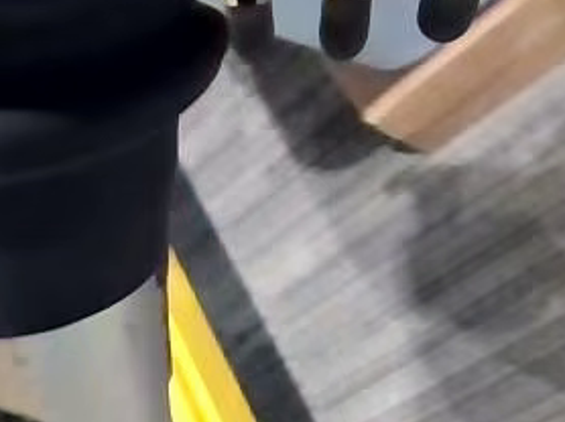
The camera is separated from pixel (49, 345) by 3 inches.
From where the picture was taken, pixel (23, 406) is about 3 inches away.
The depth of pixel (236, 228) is 30 inches.
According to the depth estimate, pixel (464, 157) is 25 inches from the camera.
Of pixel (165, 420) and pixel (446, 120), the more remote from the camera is pixel (446, 120).
